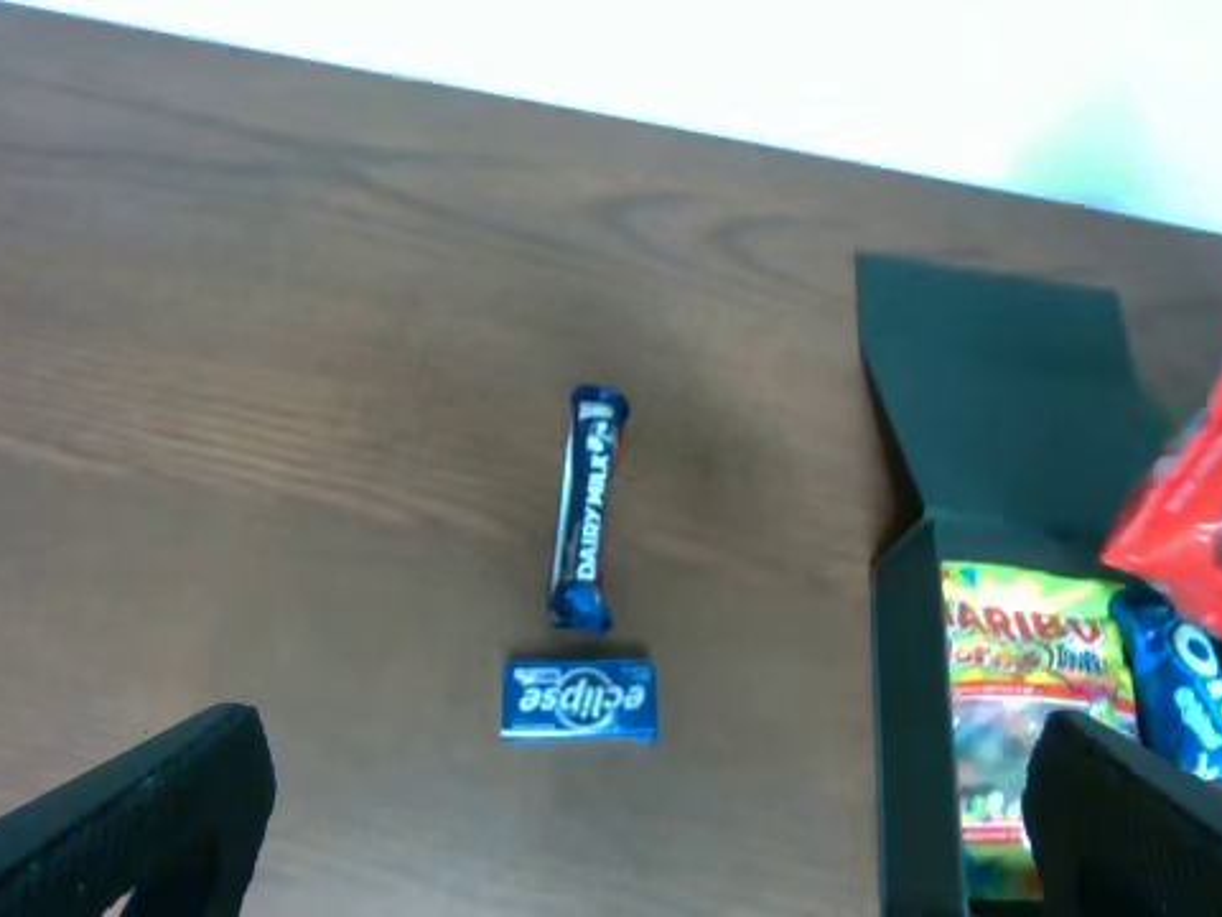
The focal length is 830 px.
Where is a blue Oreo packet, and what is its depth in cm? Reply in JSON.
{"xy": [571, 699], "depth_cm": 40.9}
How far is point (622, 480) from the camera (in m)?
0.491
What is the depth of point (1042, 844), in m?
0.093
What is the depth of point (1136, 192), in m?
0.638
